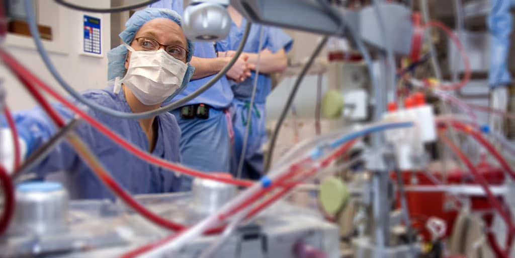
**Question:** how wide is the blue surgical cap, more than 1 ft?
A) Yes B) No
**Answer:** B) No

**Question:** Would you say the white surgical mask is wider than 0.2 ft?
A) No B) Yes
**Answer:** B) Yes

**Question:** Could you figure out which of the stainless steel cylinder seen at (40, 209) and the eyeglasses is farther away?
A) the eyeglasses B) the stainless steel cylinder
**Answer:** A) the eyeglasses

